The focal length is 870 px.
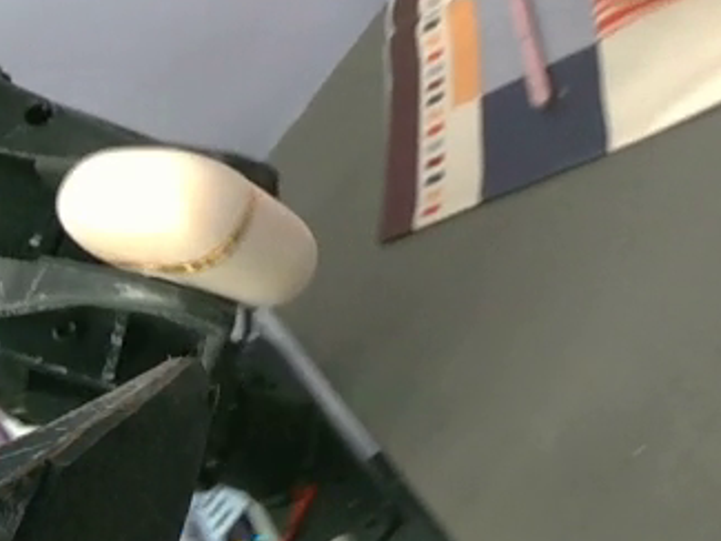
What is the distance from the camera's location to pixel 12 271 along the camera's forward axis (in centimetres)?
22.2

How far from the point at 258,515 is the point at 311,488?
0.051 metres

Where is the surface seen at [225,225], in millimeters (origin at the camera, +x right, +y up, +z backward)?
(-25, 9, -172)

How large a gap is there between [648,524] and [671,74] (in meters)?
0.255

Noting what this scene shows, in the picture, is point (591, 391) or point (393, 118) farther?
point (393, 118)

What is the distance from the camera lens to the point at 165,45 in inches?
28.19

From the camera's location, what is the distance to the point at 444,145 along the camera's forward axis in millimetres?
594

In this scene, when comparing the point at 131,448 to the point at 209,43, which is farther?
the point at 209,43

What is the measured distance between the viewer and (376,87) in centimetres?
68.0

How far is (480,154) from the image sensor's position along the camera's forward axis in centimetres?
56.6

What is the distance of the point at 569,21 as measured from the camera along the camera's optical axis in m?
0.561

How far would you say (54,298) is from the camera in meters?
0.212

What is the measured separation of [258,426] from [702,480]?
247mm

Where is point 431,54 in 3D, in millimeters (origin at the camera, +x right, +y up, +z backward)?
(53, 161, -645)

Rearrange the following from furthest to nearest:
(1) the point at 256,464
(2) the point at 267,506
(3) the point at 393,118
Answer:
(3) the point at 393,118, (2) the point at 267,506, (1) the point at 256,464

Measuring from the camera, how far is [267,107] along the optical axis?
78.2 cm

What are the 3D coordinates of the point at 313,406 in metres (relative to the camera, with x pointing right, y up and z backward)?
(-0.028, -0.085, -0.554)

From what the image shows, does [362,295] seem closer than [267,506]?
No

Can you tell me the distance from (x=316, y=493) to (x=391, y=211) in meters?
0.194

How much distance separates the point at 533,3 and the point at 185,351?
0.444 meters

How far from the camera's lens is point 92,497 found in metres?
0.110

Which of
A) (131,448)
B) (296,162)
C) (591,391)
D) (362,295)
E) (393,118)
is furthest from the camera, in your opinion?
(296,162)

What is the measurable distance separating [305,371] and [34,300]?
385mm
